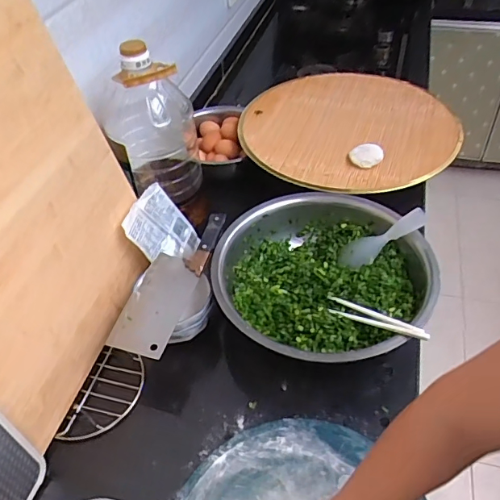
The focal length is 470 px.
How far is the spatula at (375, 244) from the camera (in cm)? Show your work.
Endpoints: (338, 262), (425, 216)
Actual size ≈ 16.8 cm
Size in the image = √((425 − 338)² + (262 − 216)²) = 98 px
Depth = focal length × actual size / size in the image = 470 × 16.8 / 98 = 80.6 cm
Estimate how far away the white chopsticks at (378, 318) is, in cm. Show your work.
Endpoints: (328, 299), (425, 332)
Actual size ≈ 14.9 cm
Size in the image = √((425 − 328)² + (332 − 299)²) = 102 px
Depth = focal length × actual size / size in the image = 470 × 14.9 / 102 = 68.7 cm
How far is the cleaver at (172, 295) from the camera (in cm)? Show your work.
Endpoints: (213, 213), (137, 354)
Actual size ≈ 25.7 cm
Size in the image = √((213 − 137)² + (354 − 213)²) = 160 px
Depth = focal length × actual size / size in the image = 470 × 25.7 / 160 = 75.5 cm
